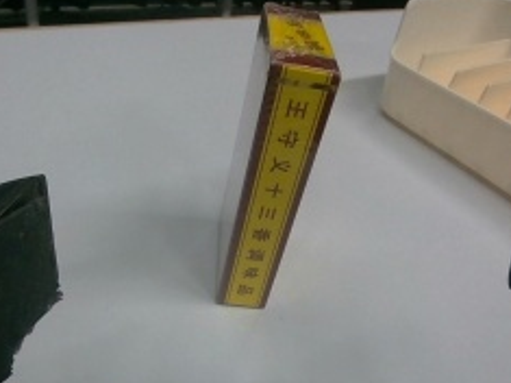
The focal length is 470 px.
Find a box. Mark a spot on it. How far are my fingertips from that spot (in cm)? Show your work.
Where the fingertips would meet: pixel (279, 212), depth ≈ 11.4 cm
Box: pixel (277, 153), depth ≈ 16.9 cm
Ahead = object depth − fingertip depth = 16.9 − 11.4 = 5.5 cm
Right of the fingertips ≈ 0.4 cm
Down from the fingertips ≈ -1.7 cm
Distance = √(ahead² + right² + down²) = √(5.5² + 0.4² + (-1.7)²) = 5.8 cm
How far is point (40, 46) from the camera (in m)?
0.409
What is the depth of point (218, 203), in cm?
27.8
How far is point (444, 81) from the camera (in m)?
0.377
